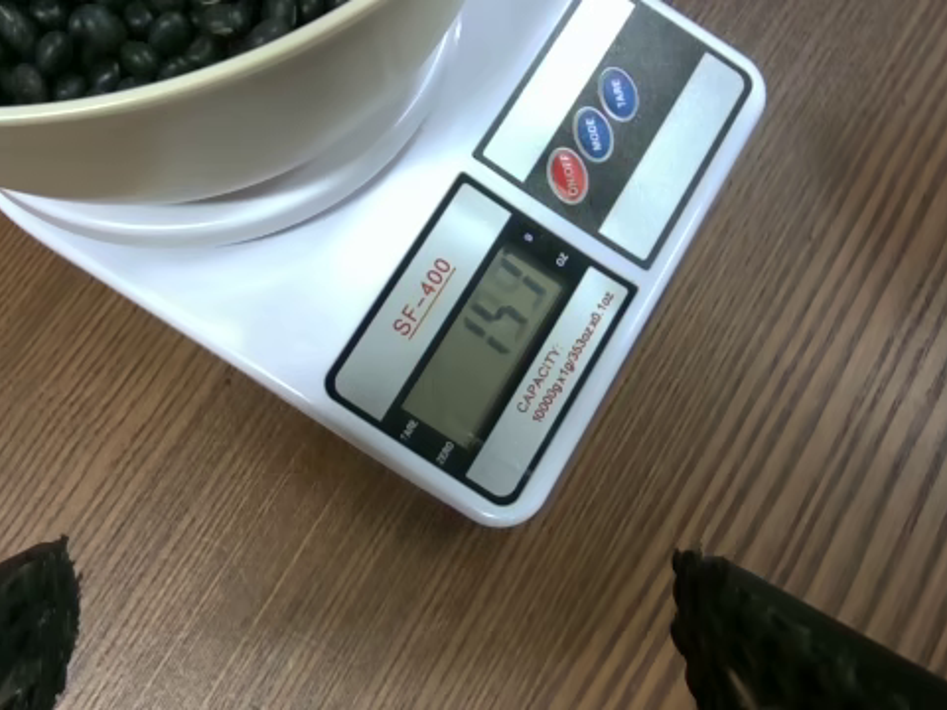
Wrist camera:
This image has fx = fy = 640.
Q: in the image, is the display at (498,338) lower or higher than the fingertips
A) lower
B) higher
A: B
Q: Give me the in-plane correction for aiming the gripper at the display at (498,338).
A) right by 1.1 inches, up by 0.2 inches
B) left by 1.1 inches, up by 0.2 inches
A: A
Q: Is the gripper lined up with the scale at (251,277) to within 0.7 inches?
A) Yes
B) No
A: B
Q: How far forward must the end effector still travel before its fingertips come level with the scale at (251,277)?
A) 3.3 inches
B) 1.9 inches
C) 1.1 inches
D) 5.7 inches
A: A
